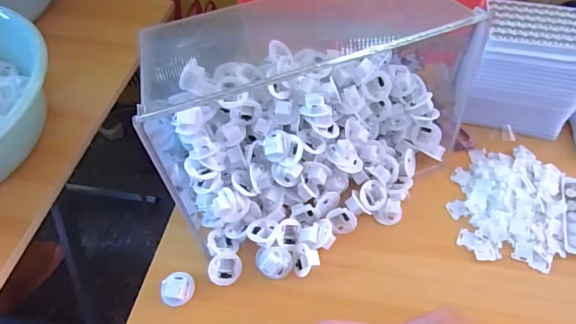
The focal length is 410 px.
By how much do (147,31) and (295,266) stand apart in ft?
0.878

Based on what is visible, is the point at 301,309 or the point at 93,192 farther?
the point at 93,192

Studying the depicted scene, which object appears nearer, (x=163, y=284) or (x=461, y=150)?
(x=163, y=284)

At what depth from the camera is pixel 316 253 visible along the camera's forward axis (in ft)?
1.361

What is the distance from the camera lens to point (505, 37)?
0.430 metres

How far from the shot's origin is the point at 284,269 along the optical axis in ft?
1.349

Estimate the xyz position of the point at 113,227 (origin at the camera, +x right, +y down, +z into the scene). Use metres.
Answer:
(-0.430, 0.162, 1.054)

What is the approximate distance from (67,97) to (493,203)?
53.4 cm

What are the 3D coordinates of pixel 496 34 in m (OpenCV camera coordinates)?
(0.227, -0.139, 0.434)

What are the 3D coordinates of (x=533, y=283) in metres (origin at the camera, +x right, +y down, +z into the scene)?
(0.248, 0.123, 0.399)

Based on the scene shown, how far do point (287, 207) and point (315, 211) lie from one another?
0.102ft

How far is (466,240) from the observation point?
427 mm

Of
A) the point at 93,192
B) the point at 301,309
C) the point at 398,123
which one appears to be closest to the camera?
the point at 301,309

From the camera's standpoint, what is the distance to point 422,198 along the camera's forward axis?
0.463 meters

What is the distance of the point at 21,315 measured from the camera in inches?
36.26

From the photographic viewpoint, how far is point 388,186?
0.454m

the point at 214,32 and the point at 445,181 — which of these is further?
the point at 445,181

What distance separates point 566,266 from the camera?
40.3 cm

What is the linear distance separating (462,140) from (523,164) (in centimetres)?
7.4

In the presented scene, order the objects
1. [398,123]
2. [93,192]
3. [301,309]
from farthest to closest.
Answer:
[93,192]
[398,123]
[301,309]

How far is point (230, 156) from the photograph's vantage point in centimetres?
43.5

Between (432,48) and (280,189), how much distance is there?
9.93 inches

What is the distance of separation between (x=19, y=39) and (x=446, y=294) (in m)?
0.632
